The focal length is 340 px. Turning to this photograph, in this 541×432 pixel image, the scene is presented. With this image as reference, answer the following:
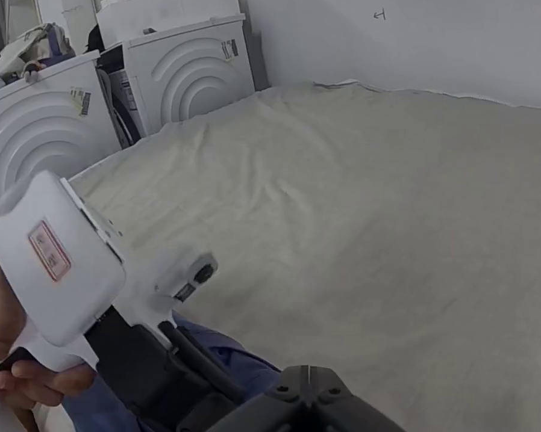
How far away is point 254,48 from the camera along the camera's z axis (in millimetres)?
1492

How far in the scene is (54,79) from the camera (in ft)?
2.942

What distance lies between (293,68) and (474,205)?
1.218 metres

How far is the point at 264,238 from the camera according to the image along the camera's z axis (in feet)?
1.447

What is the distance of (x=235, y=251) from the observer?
43.2cm

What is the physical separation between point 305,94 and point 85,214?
1009 mm

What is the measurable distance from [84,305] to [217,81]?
4.307 ft

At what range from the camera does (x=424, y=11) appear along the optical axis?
884 mm

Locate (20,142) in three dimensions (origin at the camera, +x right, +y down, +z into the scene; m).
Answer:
(-0.784, -0.226, 0.877)

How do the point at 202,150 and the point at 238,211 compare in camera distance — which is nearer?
the point at 238,211

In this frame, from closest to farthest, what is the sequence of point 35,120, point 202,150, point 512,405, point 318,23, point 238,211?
1. point 512,405
2. point 238,211
3. point 202,150
4. point 35,120
5. point 318,23

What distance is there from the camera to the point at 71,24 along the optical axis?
59.89 inches

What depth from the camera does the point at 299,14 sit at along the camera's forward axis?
124.8 cm

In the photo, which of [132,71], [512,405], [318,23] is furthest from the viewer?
[318,23]

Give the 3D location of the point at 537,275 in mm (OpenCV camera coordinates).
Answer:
(267, 61, 270)

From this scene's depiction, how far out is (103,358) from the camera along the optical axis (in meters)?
0.152

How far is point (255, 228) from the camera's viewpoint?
466 mm

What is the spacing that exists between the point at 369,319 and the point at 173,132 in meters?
0.883

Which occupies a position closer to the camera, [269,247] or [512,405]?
[512,405]

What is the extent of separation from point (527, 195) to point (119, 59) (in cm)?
126.2

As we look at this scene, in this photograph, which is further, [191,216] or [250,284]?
[191,216]

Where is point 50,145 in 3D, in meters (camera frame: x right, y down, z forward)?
(-0.711, -0.224, 0.950)

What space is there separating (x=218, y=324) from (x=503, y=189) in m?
0.416
